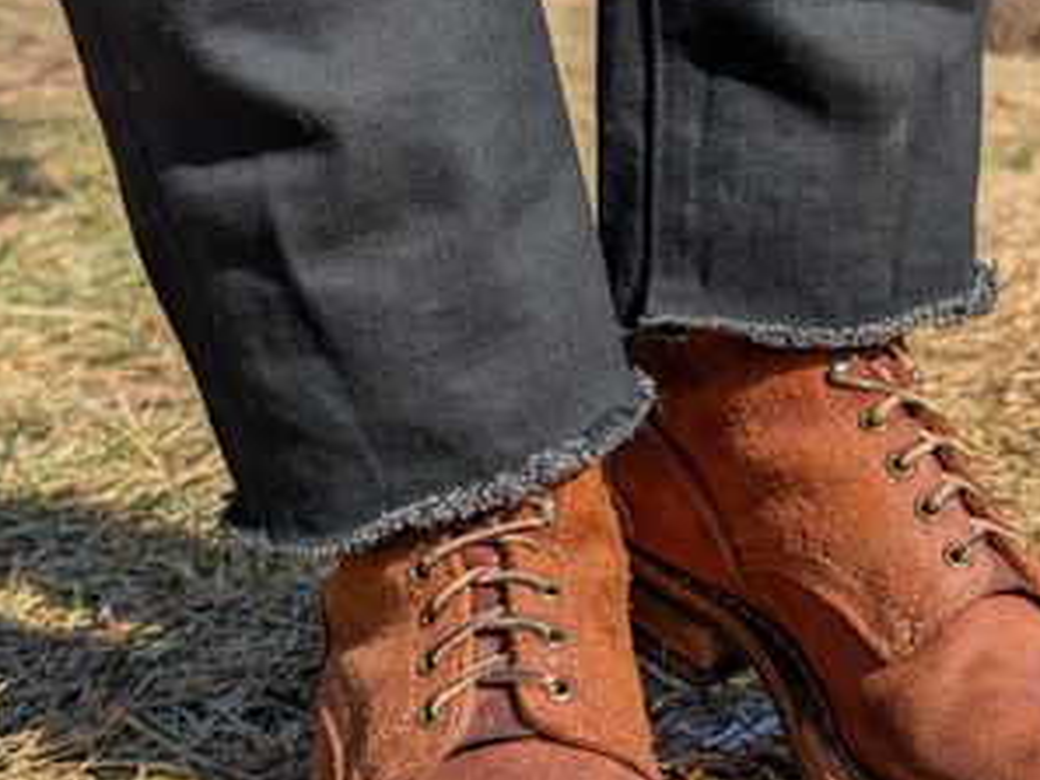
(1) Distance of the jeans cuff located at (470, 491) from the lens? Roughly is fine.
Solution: The jeans cuff located at (470, 491) sits about 70 centimeters away.
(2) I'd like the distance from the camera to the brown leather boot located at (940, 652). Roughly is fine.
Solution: About 74 centimeters from the camera.
